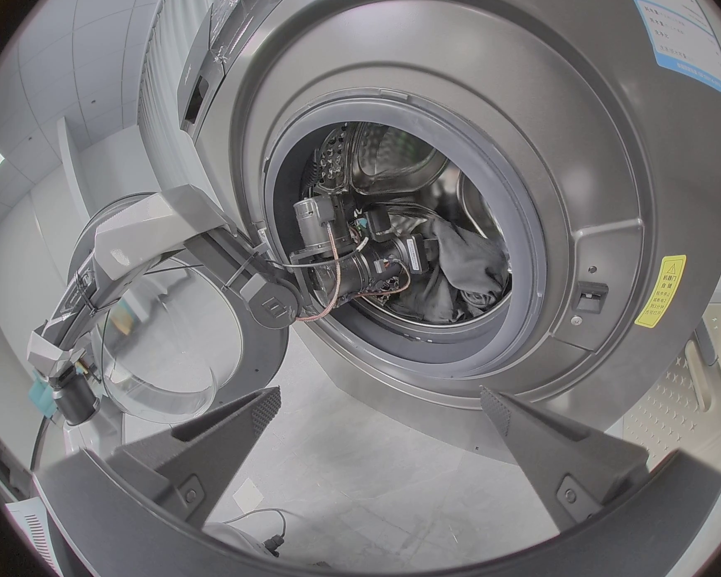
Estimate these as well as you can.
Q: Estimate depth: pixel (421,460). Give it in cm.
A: roughly 40.9 cm
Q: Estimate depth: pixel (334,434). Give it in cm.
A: roughly 53.6 cm
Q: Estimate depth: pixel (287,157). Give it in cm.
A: roughly 18.4 cm
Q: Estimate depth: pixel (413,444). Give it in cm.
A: roughly 44.8 cm
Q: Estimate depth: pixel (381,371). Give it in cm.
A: roughly 35.6 cm
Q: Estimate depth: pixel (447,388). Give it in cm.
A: roughly 26.7 cm
